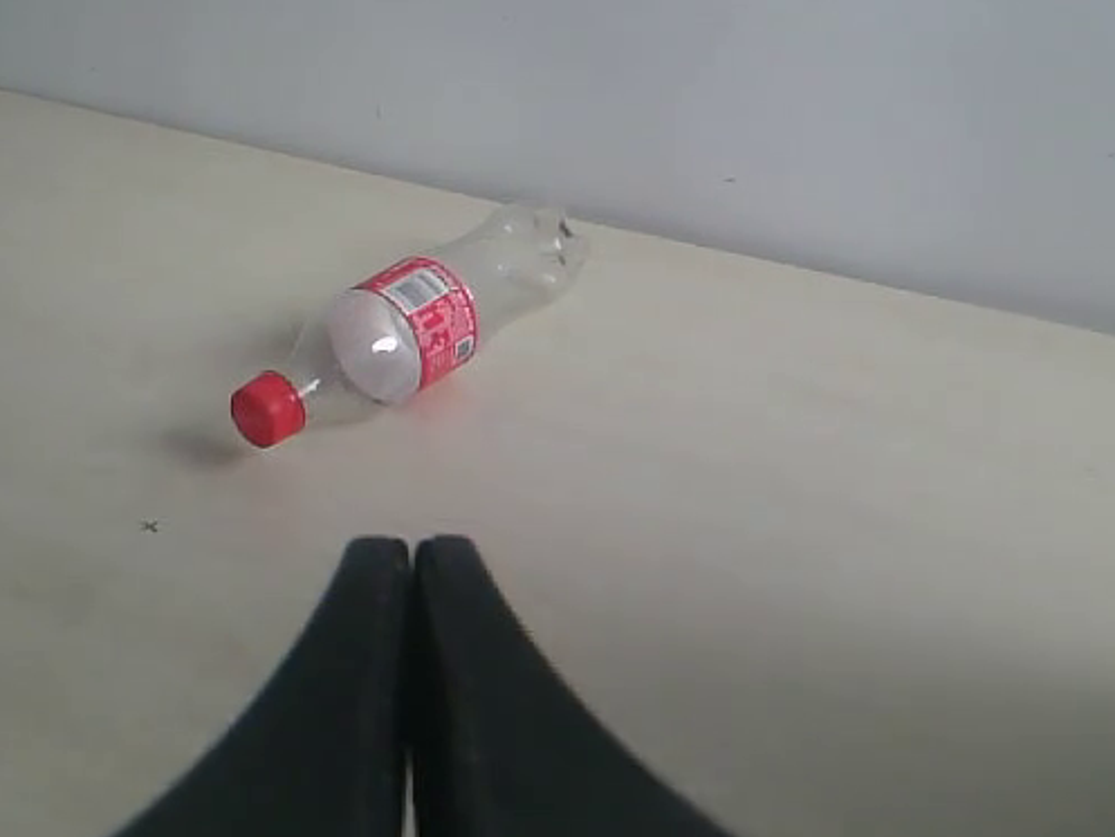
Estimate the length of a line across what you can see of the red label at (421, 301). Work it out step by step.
Physical span: about 5.9 cm
Endpoints: (399, 263), (458, 364)
Span in pixels = sqrt((458 - 399)^2 + (364 - 263)^2) = 117 px
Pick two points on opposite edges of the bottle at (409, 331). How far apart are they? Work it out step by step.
Physical span: about 6.0 cm
Endpoints: (374, 275), (439, 377)
Span in pixels = sqrt((439 - 374)^2 + (377 - 275)^2) = 121 px
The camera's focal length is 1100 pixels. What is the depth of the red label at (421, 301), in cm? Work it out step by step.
Distance from the camera = focal length * physical span / span in pixels = 1100 * 5.9 / 117 = 55.5 cm
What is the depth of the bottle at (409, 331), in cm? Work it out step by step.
Distance from the camera = focal length * physical span / span in pixels = 1100 * 6.0 / 121 = 54.5 cm
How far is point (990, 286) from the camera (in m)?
0.680
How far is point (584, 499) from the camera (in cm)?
50.6
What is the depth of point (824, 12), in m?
0.639
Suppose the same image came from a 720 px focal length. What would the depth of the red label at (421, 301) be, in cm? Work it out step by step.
Distance from the camera = focal length * physical span / span in pixels = 720 * 5.9 / 117 = 36.3 cm
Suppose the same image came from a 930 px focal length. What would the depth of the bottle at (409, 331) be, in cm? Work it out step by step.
Distance from the camera = focal length * physical span / span in pixels = 930 * 6.0 / 121 = 46.1 cm
